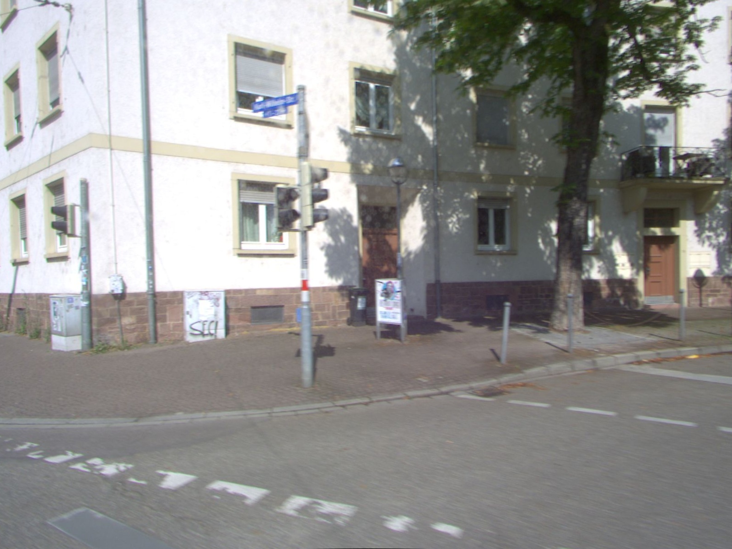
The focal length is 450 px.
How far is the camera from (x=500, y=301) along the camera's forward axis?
528 inches

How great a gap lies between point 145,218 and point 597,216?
12.9 m

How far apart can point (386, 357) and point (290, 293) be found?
3.72m

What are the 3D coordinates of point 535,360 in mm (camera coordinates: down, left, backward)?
(1387, -2823, -7479)

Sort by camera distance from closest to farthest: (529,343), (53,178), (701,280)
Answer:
1. (529,343)
2. (53,178)
3. (701,280)

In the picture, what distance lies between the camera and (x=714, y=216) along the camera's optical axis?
14901 mm

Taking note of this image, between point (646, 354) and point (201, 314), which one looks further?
point (201, 314)

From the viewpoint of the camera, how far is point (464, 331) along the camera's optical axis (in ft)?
33.6

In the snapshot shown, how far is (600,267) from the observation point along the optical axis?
14.3 meters

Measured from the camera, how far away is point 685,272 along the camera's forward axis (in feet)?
48.5

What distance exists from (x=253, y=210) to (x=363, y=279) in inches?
138

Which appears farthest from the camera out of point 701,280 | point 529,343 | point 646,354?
point 701,280

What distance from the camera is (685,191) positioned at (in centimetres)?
1476

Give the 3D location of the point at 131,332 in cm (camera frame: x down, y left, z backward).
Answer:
(113, 477, -913)

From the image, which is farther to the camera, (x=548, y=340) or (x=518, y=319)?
(x=518, y=319)

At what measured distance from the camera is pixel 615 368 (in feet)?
23.8

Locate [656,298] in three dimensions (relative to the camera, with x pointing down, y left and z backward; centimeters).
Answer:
(77, -965, -1489)

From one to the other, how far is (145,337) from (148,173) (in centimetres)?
324

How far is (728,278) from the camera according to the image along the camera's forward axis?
48.8 ft

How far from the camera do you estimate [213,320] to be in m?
9.66

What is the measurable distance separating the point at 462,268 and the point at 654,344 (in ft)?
17.6

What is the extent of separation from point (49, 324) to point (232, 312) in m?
4.12

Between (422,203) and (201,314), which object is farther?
(422,203)
